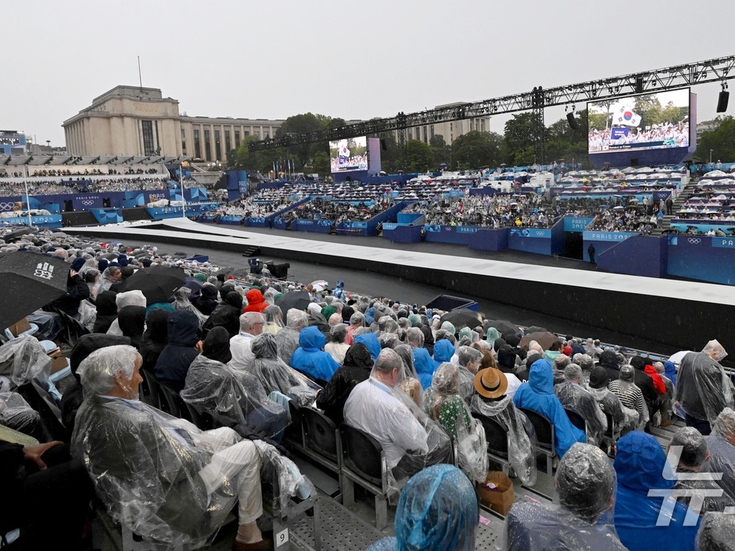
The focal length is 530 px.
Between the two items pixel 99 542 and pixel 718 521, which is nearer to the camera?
pixel 718 521

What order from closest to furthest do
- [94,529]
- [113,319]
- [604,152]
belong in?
[94,529] < [113,319] < [604,152]

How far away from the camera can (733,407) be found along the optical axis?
15.7 ft

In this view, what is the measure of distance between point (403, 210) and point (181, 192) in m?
25.4

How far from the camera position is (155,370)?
391 centimetres

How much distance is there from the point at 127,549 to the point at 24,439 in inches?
38.6

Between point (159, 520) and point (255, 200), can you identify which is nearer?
point (159, 520)

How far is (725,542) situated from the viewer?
1.69 meters

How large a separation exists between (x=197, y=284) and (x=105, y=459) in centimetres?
678

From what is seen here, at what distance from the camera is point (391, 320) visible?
6.06 metres

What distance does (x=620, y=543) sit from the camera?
188 centimetres

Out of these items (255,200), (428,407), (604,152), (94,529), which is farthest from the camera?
(255,200)

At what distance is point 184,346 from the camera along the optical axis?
13.0 feet

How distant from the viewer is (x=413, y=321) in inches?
279

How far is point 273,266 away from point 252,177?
160 ft

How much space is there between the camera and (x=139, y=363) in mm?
2688

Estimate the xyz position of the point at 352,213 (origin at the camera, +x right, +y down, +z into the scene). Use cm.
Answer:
(-84, -374, 3231)

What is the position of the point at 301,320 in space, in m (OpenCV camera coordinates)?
(-0.69, 0.48, 5.78)

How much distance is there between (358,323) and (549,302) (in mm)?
5826

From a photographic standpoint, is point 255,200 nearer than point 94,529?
No

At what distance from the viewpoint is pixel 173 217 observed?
144 feet

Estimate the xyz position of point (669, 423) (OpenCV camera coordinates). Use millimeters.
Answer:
(3118, 1530, 5244)

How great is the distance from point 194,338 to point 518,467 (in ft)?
8.22
